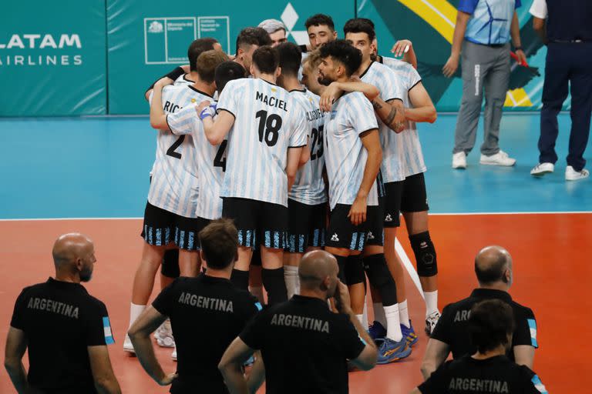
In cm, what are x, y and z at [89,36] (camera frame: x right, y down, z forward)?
(-409, -317, 3553)

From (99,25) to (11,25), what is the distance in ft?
5.58

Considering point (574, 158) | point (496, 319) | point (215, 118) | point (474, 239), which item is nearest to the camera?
point (496, 319)

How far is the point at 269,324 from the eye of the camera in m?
7.44

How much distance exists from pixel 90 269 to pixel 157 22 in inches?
1077

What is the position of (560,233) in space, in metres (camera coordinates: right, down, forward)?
(2.62, 0.36, 17.86)

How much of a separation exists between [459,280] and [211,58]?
4.20 m

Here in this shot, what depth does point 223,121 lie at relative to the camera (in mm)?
10898

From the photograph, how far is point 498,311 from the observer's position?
6.93 m

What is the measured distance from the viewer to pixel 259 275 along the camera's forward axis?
12891 mm

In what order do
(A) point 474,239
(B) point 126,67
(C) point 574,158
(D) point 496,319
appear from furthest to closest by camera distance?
1. (B) point 126,67
2. (C) point 574,158
3. (A) point 474,239
4. (D) point 496,319

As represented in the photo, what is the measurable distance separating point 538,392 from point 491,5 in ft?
60.6

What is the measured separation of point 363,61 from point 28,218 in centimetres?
817

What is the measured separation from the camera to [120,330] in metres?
12.8

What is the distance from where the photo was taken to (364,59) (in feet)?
40.3

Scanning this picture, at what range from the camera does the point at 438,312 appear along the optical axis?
12.8 meters

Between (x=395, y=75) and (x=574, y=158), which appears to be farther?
(x=574, y=158)

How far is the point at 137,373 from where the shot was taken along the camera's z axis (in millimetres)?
11266

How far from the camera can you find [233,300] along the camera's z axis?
7.96 m

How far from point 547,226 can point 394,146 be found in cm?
637

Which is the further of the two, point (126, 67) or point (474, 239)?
point (126, 67)

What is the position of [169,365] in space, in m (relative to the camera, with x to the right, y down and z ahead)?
(-0.81, 1.08, 11.46)

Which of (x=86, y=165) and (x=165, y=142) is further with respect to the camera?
(x=86, y=165)
